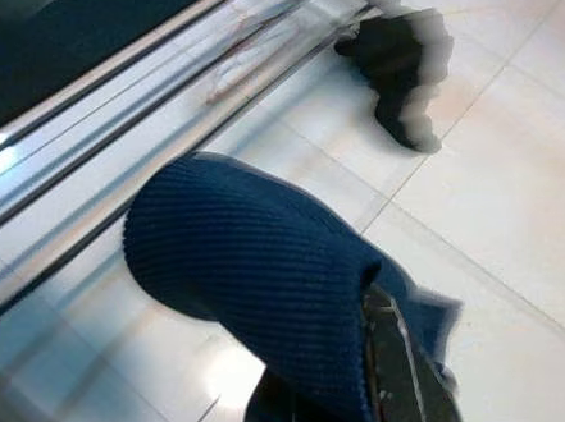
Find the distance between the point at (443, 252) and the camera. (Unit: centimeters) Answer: Roughly 98.1 cm
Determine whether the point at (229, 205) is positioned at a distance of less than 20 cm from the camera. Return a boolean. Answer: True
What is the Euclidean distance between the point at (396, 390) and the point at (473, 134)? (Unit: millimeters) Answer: Roughly 1168 mm
